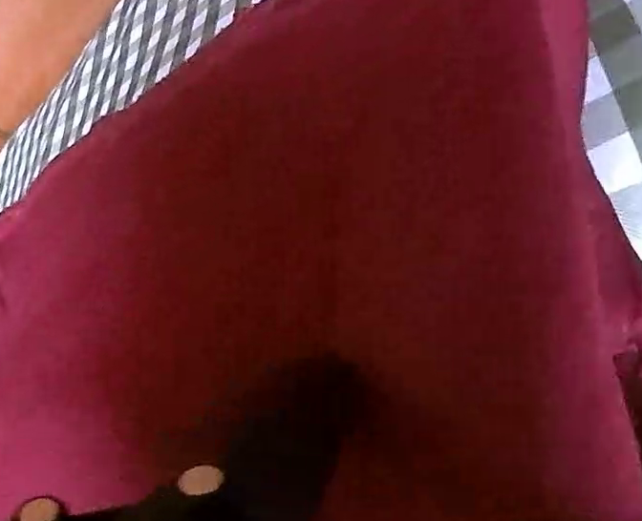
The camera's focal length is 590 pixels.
- In three-dimensional space, how far apart are pixel (632, 215) and pixel (452, 353)? Answer in inches. Roughly is fine. Format: JSON
- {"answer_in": 2}
- Find the depth of pixel (90, 31). Answer in inches. Roughly is fine. Format: JSON
- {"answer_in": 23}
- I need to know if pixel (321, 129) is closer than 17 inches to the camera. Format: JSON
- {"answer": true}
- Compare the depth of pixel (452, 353) and pixel (250, 293); which is closer to the camera? Format: JSON
- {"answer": "pixel (452, 353)"}
- Depth check: which is nearer the camera, pixel (520, 298) or pixel (338, 269)? Format: JSON
- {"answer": "pixel (520, 298)"}
- At what distance from the camera does pixel (632, 215) appear? Answer in inches. Roughly is fine. Format: JSON
- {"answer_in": 5}
- Between pixel (90, 31) and pixel (250, 293), what's the distance? Answer in inches. Roughly is fine. Format: JSON
- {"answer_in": 21}
